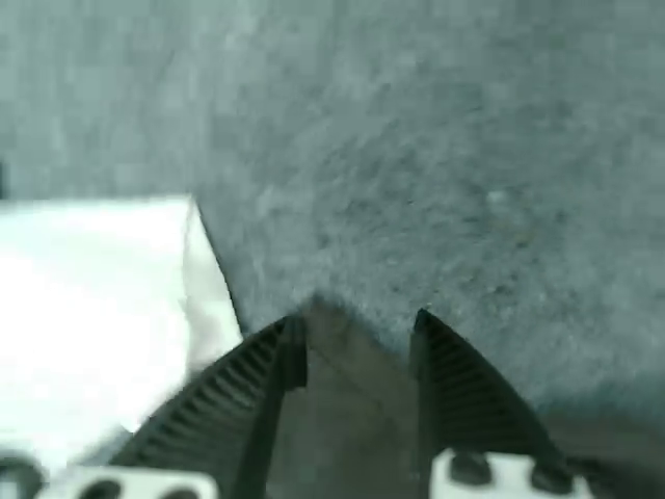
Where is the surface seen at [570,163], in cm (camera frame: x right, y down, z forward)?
(8.5, -3.1, 16.7)

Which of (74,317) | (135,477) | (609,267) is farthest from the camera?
(609,267)

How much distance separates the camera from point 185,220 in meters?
0.154

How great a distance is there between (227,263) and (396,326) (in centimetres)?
6.8

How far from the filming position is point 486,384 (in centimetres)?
9.9

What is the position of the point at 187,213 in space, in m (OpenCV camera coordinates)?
(-0.047, -0.012, 0.154)

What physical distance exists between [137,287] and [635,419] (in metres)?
0.205

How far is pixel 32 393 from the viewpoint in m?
0.161

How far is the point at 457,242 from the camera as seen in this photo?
172 millimetres

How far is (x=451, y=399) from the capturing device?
3.71 inches

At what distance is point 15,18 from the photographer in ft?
0.456

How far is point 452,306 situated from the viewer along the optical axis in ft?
0.585

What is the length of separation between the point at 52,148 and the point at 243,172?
0.061m

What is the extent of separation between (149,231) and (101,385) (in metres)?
0.051

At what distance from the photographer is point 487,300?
0.587 ft

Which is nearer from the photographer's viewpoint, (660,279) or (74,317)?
(74,317)

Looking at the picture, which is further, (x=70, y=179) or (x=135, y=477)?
(x=70, y=179)

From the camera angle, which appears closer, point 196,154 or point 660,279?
point 196,154

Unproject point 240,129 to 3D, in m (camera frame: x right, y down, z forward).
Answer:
(-0.030, -0.040, 0.153)

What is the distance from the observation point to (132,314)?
0.467 feet

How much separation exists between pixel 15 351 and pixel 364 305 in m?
0.117

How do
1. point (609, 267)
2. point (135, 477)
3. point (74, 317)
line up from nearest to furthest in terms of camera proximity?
point (135, 477)
point (74, 317)
point (609, 267)

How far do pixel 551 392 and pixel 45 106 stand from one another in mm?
211
